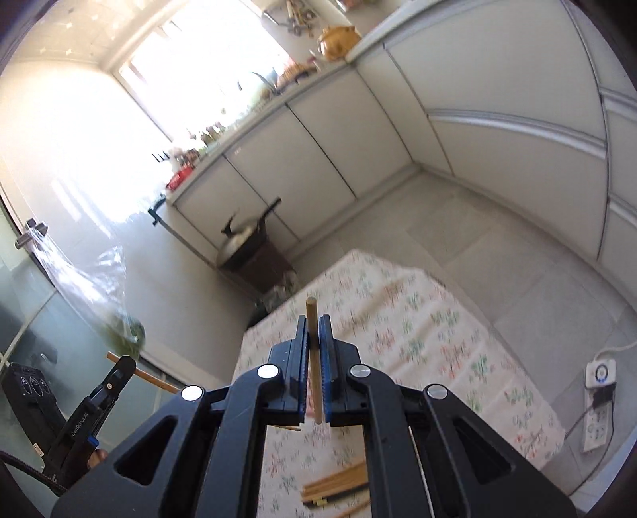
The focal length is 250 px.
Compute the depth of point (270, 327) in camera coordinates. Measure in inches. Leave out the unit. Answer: 26.8
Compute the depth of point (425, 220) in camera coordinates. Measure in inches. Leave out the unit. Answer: 39.1
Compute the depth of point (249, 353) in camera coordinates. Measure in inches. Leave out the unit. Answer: 26.0
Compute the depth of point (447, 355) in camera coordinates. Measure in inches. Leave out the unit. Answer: 13.2
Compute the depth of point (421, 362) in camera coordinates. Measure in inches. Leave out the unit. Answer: 14.1
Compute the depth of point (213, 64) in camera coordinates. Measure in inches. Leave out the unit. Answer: 49.1
